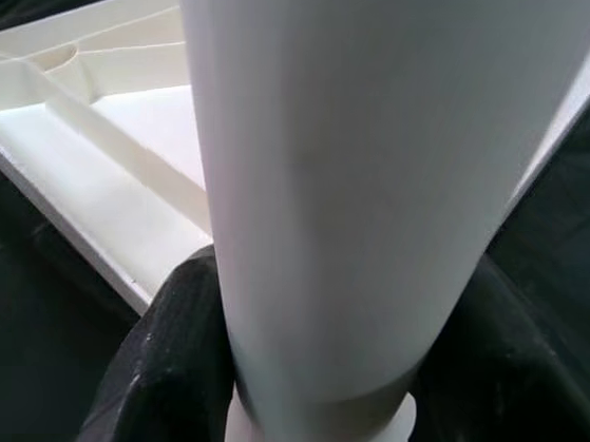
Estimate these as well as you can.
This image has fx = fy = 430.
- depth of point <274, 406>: 7 centimetres.
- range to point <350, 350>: 6 centimetres.
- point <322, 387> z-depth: 6 centimetres.
